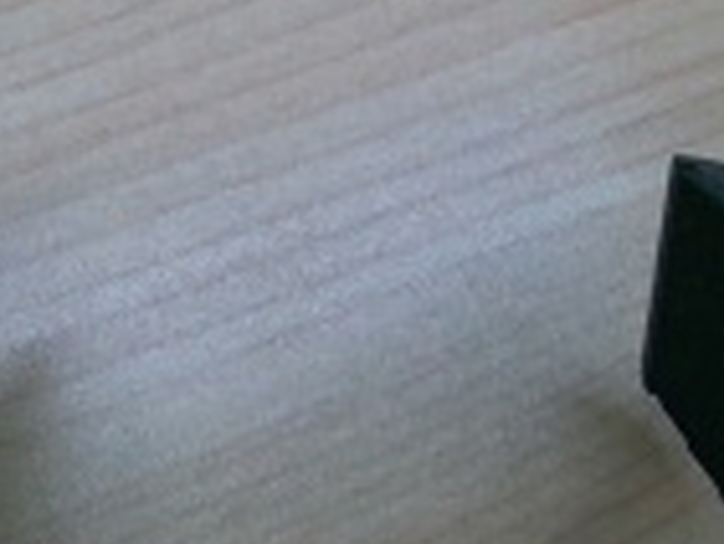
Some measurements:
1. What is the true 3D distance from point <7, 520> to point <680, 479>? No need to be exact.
6cm
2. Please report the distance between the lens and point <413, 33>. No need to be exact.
13cm
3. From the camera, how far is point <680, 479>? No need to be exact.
11cm
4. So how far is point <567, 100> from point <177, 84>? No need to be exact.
4cm
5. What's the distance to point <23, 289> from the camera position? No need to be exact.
11cm
